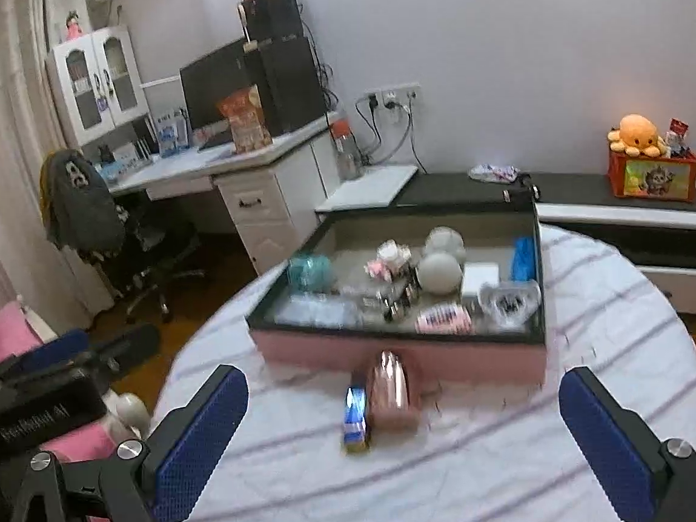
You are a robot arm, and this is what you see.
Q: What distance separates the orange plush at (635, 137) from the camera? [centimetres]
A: 100.9 cm
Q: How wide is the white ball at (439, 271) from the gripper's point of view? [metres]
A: 0.048 m
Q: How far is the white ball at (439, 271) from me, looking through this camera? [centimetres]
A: 39.3 cm
